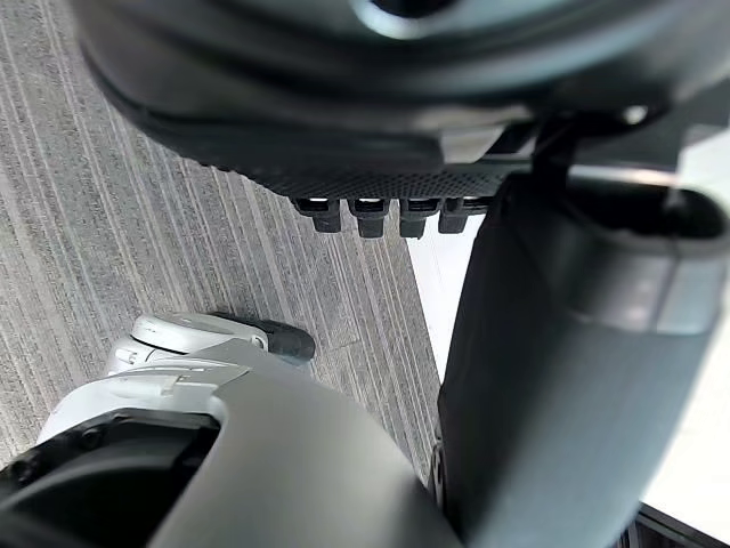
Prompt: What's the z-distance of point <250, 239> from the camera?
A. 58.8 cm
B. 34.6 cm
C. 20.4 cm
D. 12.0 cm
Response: A

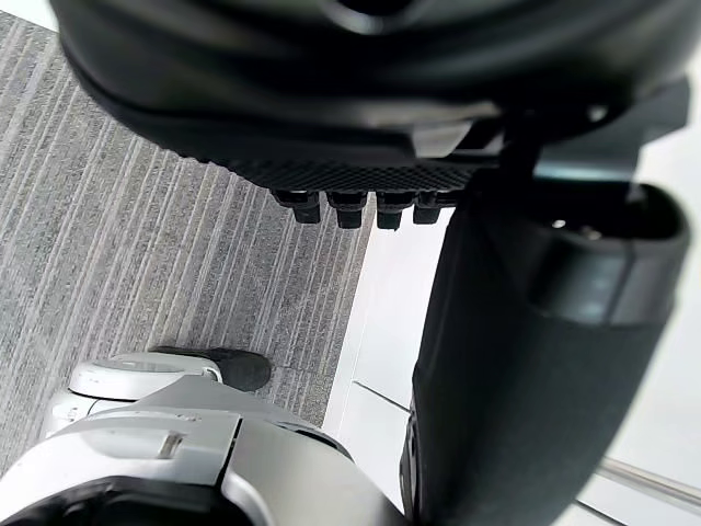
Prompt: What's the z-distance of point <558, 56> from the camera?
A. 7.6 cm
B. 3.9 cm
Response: B

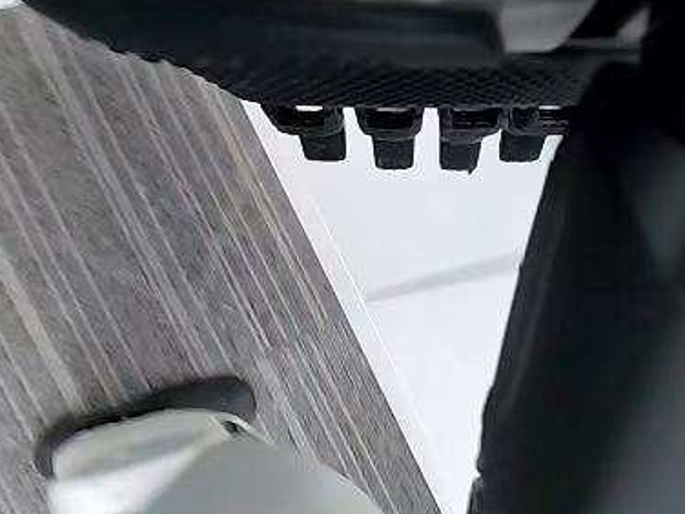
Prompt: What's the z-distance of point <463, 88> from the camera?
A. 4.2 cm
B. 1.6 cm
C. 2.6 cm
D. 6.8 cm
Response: D

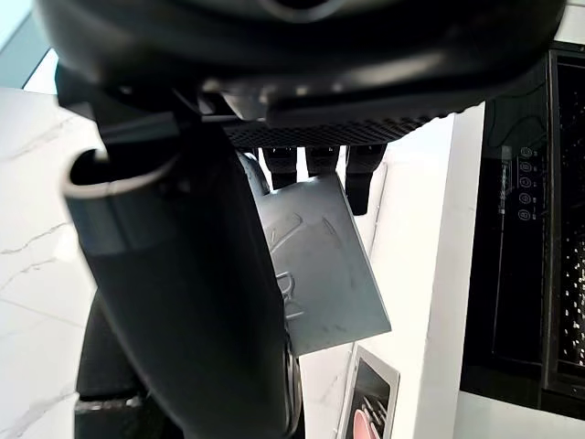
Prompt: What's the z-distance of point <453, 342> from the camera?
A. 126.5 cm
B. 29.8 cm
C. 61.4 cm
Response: B

